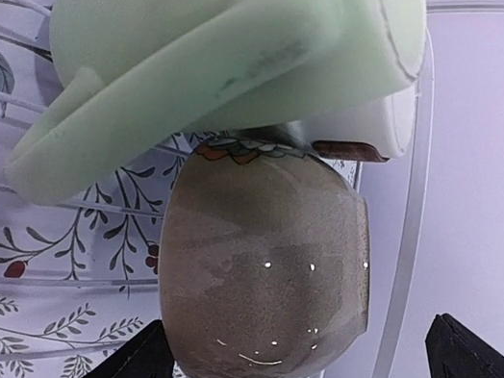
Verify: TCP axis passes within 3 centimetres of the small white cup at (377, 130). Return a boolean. False
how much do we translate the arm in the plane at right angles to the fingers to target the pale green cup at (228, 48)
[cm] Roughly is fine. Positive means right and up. (-1, 8)
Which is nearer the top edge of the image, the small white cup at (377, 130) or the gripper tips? The small white cup at (377, 130)
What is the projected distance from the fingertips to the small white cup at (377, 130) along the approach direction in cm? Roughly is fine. 6
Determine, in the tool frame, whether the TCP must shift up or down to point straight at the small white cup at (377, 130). up
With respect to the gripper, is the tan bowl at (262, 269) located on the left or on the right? left
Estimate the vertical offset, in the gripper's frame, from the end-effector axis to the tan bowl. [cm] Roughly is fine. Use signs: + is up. 3
